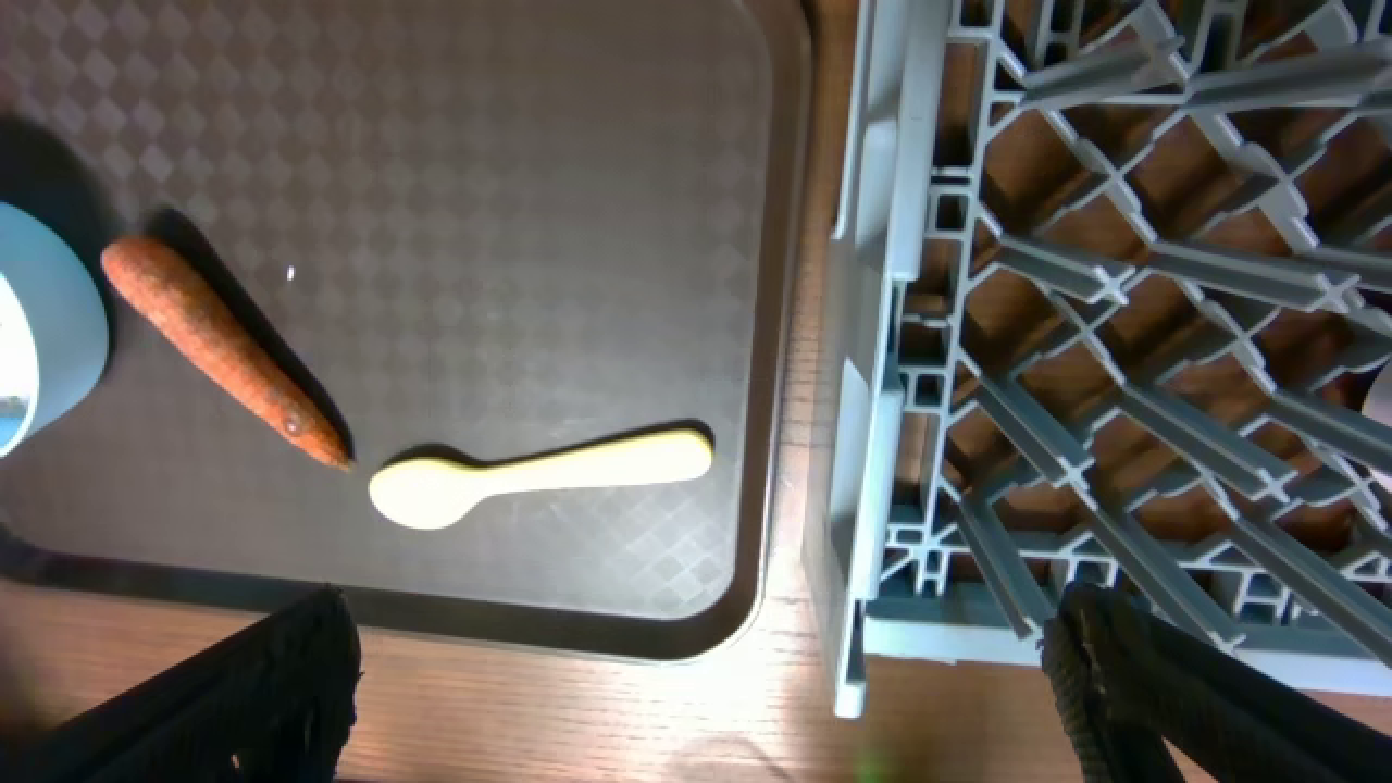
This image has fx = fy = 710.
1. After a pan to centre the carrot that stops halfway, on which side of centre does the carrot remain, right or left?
left
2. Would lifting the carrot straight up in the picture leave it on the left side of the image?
yes
